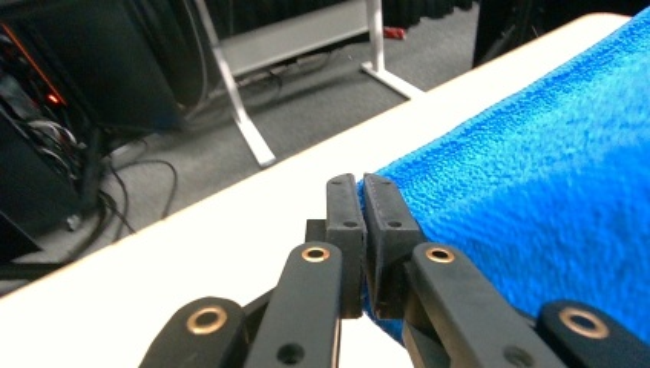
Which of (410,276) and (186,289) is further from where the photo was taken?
(186,289)

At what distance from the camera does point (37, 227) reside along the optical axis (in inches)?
44.08

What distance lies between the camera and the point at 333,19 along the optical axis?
4.884 ft

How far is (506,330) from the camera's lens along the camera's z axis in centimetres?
5.2

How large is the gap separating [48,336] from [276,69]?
6.061ft

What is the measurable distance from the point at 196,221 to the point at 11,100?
1442 millimetres

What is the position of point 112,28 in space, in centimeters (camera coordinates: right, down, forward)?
(-72.2, -53.0, 111.9)

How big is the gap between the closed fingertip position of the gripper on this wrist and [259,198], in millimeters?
195

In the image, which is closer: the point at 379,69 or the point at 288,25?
the point at 288,25

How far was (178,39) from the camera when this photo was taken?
155.5 cm

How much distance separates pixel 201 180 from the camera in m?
1.34

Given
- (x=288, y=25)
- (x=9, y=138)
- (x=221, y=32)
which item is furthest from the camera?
(x=221, y=32)

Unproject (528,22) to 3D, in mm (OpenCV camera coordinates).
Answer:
(698, -560, 1137)

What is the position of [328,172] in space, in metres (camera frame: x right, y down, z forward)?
(0.003, -0.011, 0.306)

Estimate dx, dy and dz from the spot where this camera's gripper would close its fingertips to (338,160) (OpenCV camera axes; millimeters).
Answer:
(2, -31, 203)

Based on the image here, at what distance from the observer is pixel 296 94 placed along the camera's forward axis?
67.99 inches

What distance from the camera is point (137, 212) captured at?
125.9 centimetres

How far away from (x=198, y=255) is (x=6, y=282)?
4.011 feet

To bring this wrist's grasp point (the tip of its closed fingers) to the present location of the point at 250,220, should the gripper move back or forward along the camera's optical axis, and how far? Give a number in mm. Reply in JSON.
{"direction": "forward", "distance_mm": 166}

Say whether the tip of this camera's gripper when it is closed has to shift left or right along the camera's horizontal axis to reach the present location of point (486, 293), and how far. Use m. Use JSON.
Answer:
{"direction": "right", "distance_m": 0.020}

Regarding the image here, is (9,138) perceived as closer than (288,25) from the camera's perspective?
Yes

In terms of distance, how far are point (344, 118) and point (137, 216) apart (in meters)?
0.93

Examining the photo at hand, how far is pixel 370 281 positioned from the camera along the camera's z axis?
8.9 centimetres

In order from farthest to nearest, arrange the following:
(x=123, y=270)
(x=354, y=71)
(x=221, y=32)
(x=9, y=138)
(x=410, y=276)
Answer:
(x=354, y=71), (x=221, y=32), (x=9, y=138), (x=123, y=270), (x=410, y=276)

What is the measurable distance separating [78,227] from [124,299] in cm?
124.7

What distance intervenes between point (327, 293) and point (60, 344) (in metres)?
0.26

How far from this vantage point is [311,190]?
29.2 centimetres
